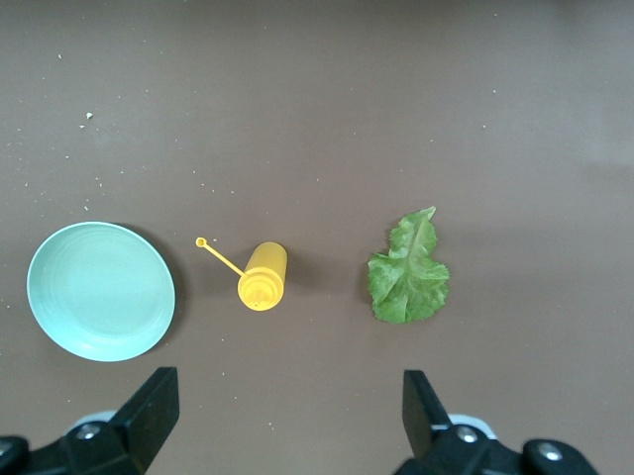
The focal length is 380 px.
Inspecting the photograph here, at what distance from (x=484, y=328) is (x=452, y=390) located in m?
0.108

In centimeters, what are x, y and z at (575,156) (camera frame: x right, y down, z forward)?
(34.6, -11.2, 51.5)

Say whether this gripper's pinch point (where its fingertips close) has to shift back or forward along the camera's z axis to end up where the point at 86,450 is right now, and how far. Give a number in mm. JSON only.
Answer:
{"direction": "back", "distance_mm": 66}

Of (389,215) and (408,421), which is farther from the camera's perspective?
(389,215)

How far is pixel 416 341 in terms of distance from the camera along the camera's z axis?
1.840 feet

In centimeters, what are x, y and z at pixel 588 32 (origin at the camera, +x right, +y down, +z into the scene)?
(34.5, -26.5, 48.7)

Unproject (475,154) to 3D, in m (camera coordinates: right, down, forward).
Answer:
(0.210, -0.113, 0.513)

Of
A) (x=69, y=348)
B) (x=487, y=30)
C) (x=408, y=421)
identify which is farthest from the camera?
(x=69, y=348)

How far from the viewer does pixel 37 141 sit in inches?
19.80

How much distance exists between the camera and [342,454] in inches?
23.38

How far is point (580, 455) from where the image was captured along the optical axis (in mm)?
96

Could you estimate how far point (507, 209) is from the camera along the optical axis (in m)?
0.527

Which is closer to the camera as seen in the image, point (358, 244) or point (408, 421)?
point (408, 421)

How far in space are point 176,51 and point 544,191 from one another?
20.55 inches

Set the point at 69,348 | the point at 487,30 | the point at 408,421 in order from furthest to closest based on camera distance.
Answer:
the point at 69,348, the point at 487,30, the point at 408,421

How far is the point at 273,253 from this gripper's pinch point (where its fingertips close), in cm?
31.7

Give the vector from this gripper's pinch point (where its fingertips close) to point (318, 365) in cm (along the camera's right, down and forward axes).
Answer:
(0.9, 12.7, 40.1)

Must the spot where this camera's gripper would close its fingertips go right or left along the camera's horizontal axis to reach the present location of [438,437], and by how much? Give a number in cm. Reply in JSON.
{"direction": "right", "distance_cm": 4.4}

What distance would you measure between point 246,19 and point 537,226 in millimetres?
477

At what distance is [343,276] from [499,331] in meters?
0.246

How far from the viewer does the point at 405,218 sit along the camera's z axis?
20.62 inches

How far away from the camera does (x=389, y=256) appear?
52.4 cm

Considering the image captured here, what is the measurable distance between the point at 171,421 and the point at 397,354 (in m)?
0.464

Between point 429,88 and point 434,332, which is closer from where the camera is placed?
point 429,88

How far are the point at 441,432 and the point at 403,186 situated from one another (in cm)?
43.6

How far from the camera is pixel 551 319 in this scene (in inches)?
21.95

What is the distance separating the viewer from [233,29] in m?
0.481
